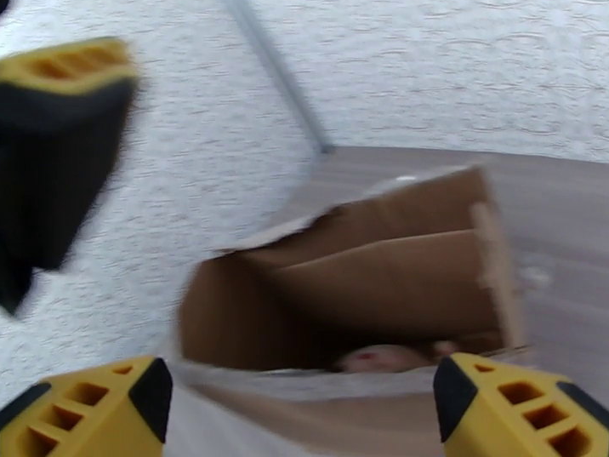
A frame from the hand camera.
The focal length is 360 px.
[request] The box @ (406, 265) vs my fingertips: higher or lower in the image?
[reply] higher
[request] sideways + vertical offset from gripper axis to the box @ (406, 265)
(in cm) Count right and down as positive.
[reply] (7.7, 8.9)
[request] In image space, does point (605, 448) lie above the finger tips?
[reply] no
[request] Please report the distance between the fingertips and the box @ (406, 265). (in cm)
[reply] 20.2
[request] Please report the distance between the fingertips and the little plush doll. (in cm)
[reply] 20.6
